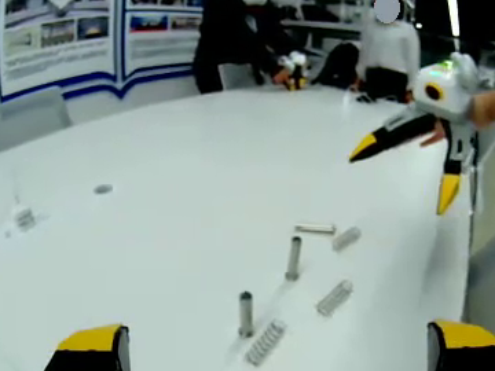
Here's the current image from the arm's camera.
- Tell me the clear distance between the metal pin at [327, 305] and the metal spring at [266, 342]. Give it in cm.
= 4.9
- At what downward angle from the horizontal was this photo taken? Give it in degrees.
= 28
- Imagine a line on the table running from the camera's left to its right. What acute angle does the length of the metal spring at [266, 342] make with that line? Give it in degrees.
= 56
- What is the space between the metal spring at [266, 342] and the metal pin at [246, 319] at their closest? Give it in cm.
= 0.9
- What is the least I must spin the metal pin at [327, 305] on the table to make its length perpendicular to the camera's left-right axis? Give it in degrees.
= 48
